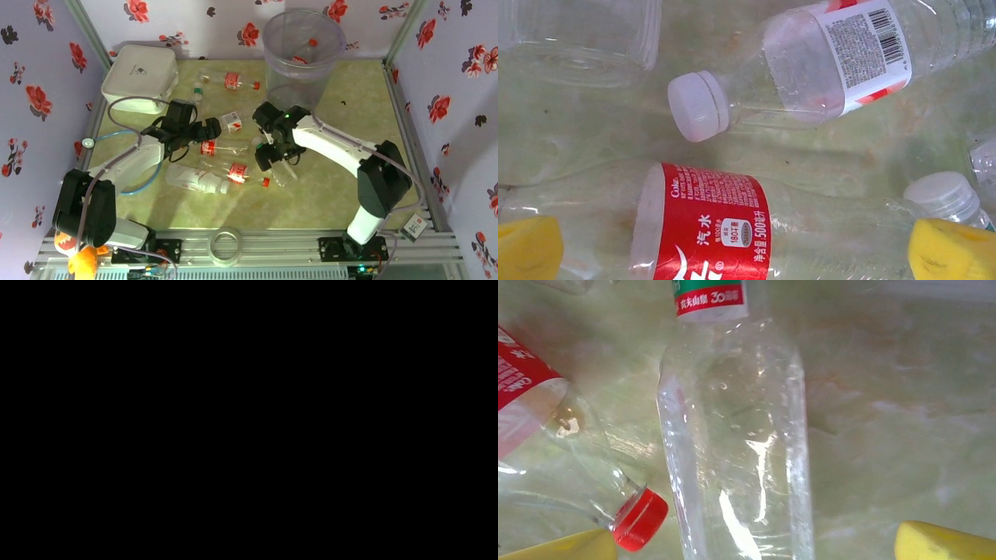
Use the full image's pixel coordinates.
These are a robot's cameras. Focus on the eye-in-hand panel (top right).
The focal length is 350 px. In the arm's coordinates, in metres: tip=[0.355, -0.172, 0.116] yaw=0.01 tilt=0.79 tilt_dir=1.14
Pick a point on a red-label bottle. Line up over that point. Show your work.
Red-label bottle: at (704, 242)
Where the gripper would land: (689, 199)
Error right in the image ≈ 0.006 m
Error up in the image ≈ -0.015 m
Image right, in the arm's axes = (cos(yaw), sin(yaw)) = (cos(0.01), sin(0.01)) = (1.000, 0.010)
Image up, in the arm's axes = (-sin(yaw), cos(yaw)) = (-0.010, 1.000)
Move = error right · image right + error up · image up = 0.006 · (1.000, 0.010) + (-0.015) · (-0.010, 1.000) = (0.006, -0.015) m
Target = tip + move = (0.355, -0.172) + (0.006, -0.015) = (0.361, -0.187) m
Length of the move = √(0.006² + (-0.015)²) = 0.016 m
Already lined up (within 0.02 m)? 0.016 < 0.02, so yes
